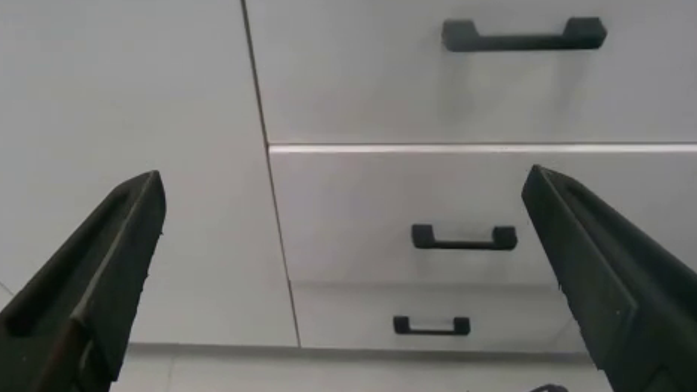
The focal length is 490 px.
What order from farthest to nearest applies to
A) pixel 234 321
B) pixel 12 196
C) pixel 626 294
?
pixel 234 321 > pixel 12 196 > pixel 626 294

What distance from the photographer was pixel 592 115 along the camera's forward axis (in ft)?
1.352

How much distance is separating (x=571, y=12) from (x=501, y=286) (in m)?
0.346

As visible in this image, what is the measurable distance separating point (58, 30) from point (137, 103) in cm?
7.7

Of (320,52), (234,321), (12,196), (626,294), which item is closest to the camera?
(626,294)

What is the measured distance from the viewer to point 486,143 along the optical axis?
1.426 feet

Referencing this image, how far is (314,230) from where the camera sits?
1.706 ft

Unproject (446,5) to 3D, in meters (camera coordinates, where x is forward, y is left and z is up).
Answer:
(0.341, -0.066, 0.130)

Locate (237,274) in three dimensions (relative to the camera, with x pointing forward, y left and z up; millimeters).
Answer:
(589, 136, -97)

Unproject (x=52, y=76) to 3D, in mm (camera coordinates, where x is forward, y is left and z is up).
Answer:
(370, 235, 95)

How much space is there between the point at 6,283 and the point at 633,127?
73.5 centimetres

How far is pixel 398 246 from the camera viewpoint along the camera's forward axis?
0.543 m

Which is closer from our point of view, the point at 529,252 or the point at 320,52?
the point at 320,52

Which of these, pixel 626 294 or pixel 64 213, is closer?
pixel 626 294

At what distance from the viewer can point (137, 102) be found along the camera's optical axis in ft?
1.282

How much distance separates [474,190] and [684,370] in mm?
401

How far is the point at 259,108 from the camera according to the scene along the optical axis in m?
0.401

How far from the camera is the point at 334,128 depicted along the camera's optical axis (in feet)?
1.374

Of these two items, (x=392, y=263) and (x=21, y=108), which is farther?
(x=392, y=263)

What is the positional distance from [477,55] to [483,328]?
1.464ft

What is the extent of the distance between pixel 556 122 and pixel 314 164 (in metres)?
0.207

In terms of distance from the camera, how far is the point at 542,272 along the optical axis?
1.871ft

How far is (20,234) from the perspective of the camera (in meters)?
0.526
